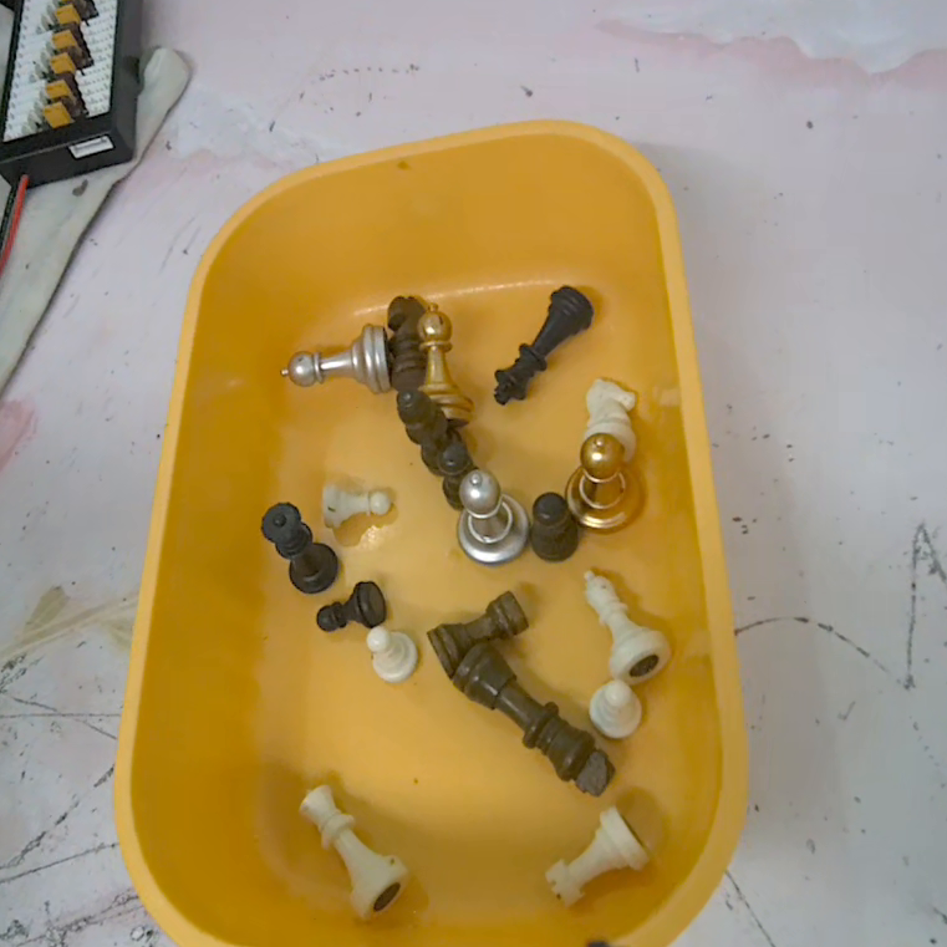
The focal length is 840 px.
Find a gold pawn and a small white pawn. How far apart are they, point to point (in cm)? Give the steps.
Gold pawn: pixel (606, 497), depth ~ 27.7 cm
Small white pawn: pixel (373, 870), depth ~ 25.0 cm
Offset in the image plane ~ 12.9 cm
Depth offset = 27.7 - 25.0 = 2.7 cm
Distance = sqrt(offset in the image plane**2 + depth offset**2) = sqrt(12.9**2 + 2.7**2) = 13.2 cm
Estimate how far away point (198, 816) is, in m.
0.26
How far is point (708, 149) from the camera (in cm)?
34.3
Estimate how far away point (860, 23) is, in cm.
34.9
